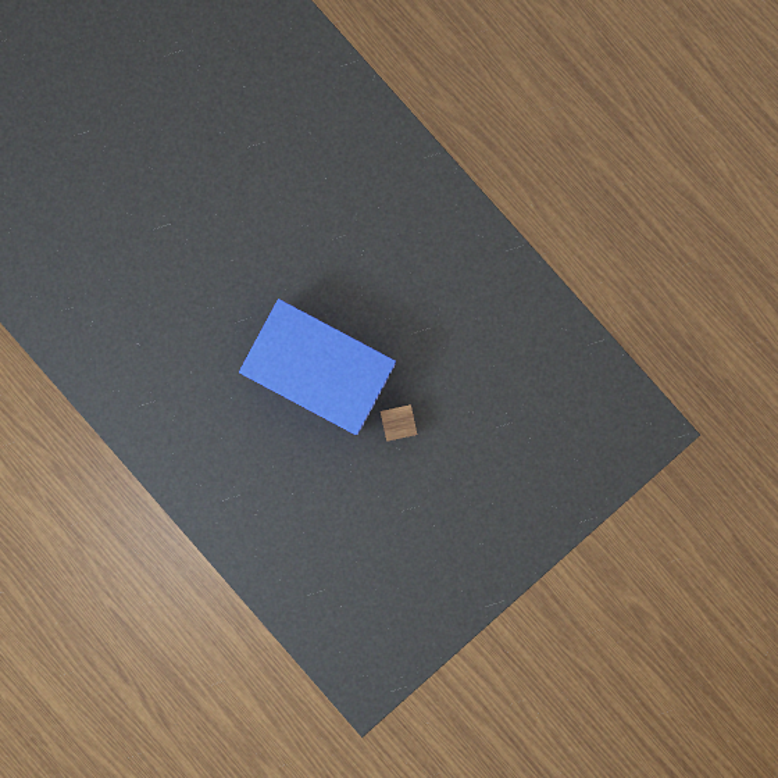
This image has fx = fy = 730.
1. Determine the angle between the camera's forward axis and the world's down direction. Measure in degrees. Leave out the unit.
2
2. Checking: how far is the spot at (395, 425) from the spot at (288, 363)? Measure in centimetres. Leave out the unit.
15.1
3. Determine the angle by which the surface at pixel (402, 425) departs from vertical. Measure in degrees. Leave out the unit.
90
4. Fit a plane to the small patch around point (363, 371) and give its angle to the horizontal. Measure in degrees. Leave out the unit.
0
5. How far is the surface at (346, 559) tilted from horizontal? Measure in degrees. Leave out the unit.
0
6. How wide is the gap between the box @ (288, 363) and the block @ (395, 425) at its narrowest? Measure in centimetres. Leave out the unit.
1.1
